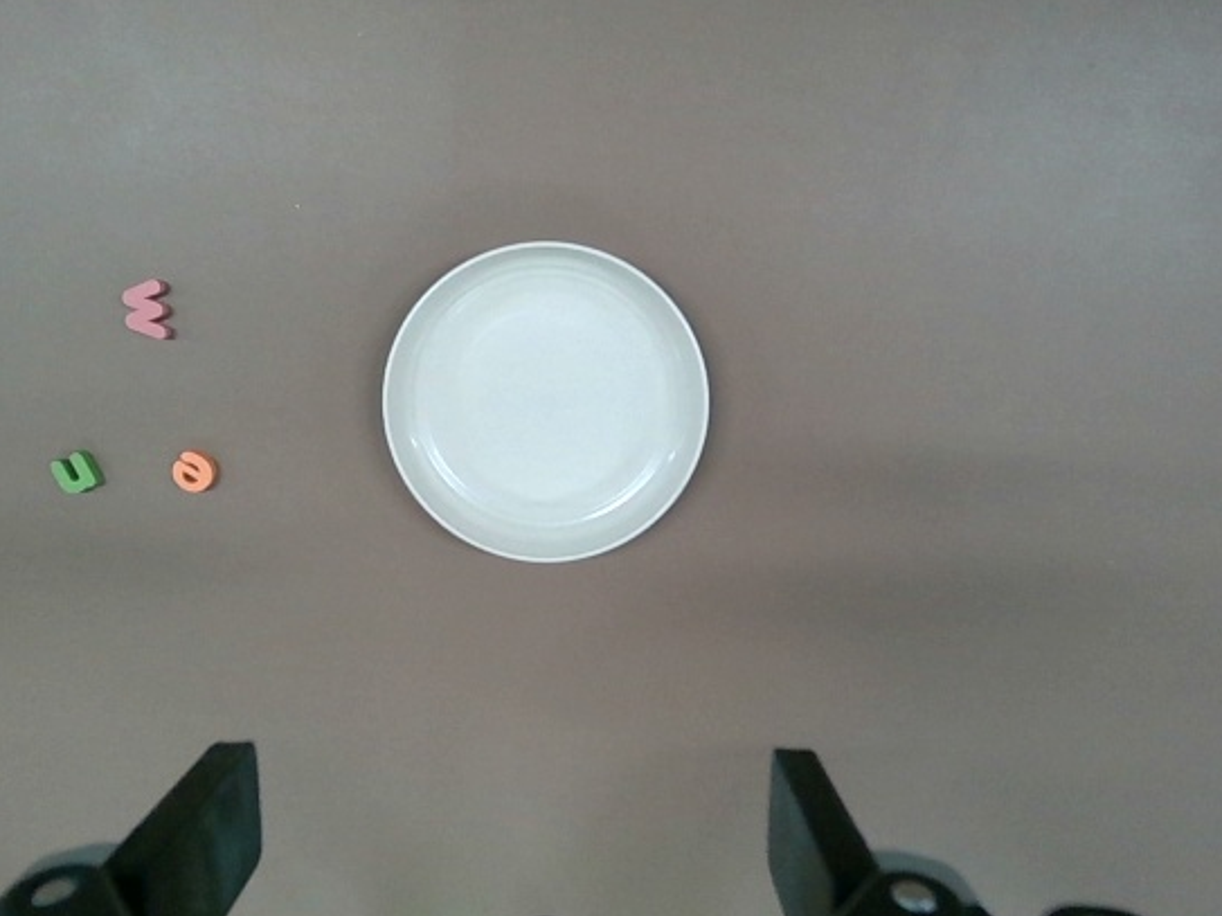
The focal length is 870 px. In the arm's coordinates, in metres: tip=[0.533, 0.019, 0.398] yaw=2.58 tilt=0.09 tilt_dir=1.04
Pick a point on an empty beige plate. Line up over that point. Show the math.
Empty beige plate: at (545, 401)
Spot straight below the gripper: (554, 415)
Gap right in the picture: about -0.005 m
Gap up in the picture: about 0.008 m
Picture right, in the arm's axes = (cos(yaw), sin(yaw)) = (cos(2.58), sin(2.58)) = (-0.846, 0.533)
Picture up, in the arm's axes = (-sin(yaw), cos(yaw)) = (-0.533, -0.846)
Move = gap right * picture right + gap up * picture up = -0.005 * (-0.846, 0.533) + 0.008 * (-0.533, -0.846) = (0.000, -0.009) m
Goal = tip + move = (0.533, 0.019) + (0.000, -0.009) = (0.533, 0.010) m
Length of the move = sqrt(0.000^2 + (-0.009)^2) = 0.009 m
Lined up already (within 0.02 m)? 0.009 < 0.02, so yes
